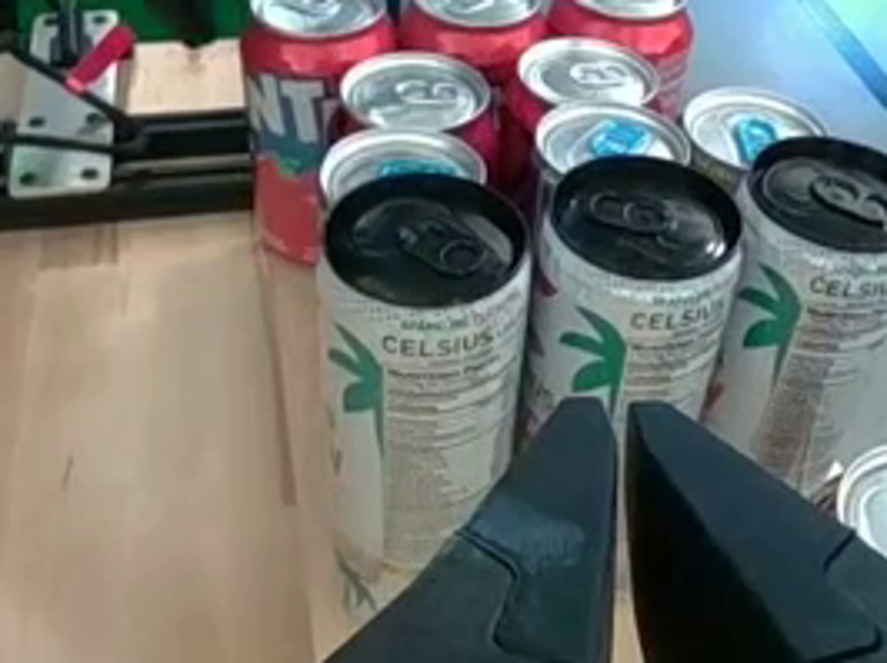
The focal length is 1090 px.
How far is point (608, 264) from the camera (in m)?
0.28
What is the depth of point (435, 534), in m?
0.32
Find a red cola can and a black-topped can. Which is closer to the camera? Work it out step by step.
Red cola can: pixel (471, 18), depth ≈ 44.3 cm
Black-topped can: pixel (428, 234), depth ≈ 28.7 cm
Comparison: 28.7 < 44.3
Closer to the camera: black-topped can
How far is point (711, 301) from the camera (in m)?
0.29
